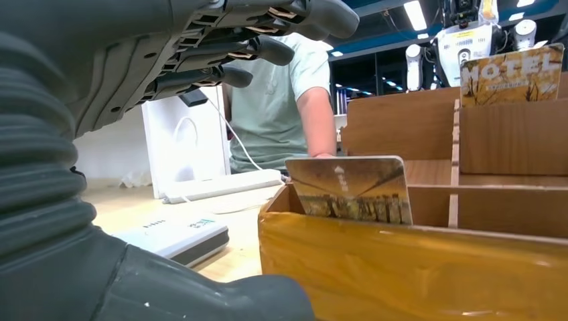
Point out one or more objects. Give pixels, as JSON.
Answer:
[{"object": "box", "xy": [415, 268]}, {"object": "room key", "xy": [351, 190]}, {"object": "reader", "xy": [175, 235]}]

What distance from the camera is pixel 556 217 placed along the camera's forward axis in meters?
0.13

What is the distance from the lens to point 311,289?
157 millimetres

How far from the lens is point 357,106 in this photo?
27.6 cm

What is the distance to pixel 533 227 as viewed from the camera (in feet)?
0.43
